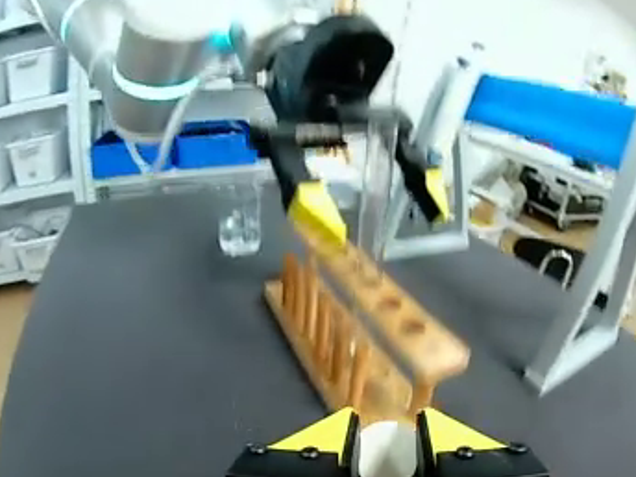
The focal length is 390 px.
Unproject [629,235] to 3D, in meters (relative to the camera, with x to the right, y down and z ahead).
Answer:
(0.306, -0.010, 0.298)

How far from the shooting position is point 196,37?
1.125 feet

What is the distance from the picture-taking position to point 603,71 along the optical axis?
3.404 m

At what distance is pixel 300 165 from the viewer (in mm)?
256

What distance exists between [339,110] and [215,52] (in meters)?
0.179

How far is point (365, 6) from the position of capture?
2.326 metres

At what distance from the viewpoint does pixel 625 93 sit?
3717 mm

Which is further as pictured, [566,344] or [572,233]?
[572,233]

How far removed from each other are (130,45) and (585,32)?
460.7 cm

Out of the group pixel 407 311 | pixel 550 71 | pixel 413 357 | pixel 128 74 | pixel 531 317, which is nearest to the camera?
pixel 413 357

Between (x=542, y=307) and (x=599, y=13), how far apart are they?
4738 mm

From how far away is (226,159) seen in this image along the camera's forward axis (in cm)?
184.3

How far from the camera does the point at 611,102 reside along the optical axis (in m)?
0.264

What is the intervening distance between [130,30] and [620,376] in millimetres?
613

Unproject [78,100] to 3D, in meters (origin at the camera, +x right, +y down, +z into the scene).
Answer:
(-1.148, -0.652, 1.498)

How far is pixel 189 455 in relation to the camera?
0.242 metres

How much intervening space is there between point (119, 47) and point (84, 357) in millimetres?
309

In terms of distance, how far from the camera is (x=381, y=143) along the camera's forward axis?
0.260 metres

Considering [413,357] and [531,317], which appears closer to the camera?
[413,357]

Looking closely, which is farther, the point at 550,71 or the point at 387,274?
the point at 550,71

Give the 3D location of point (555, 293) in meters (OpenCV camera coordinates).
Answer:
(0.329, 0.073, 0.468)

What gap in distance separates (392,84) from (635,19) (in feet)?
12.445

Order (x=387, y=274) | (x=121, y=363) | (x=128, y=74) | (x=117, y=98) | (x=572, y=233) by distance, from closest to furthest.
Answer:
(x=121, y=363) → (x=128, y=74) → (x=117, y=98) → (x=387, y=274) → (x=572, y=233)
